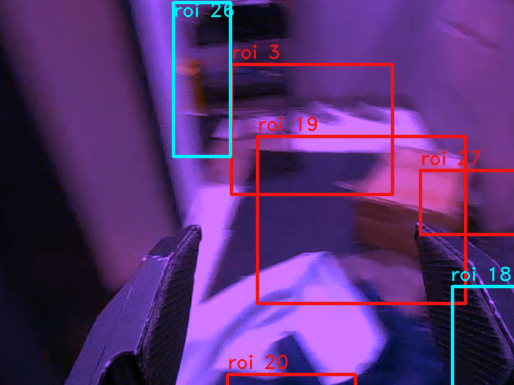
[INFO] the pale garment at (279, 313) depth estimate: 33.5 centimeters
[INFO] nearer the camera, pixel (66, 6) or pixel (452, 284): Pixel (452, 284)
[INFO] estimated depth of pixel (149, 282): 8.2 centimeters
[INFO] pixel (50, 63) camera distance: 82.9 centimeters
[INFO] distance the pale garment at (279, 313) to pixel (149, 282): 27.0 centimeters
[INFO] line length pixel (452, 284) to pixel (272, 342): 25.7 centimeters
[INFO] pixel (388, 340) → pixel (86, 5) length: 88.6 centimeters
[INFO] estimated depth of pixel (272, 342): 32.4 centimeters
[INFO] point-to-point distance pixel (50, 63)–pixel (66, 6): 12.2 centimeters
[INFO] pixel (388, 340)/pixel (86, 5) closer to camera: Pixel (388, 340)
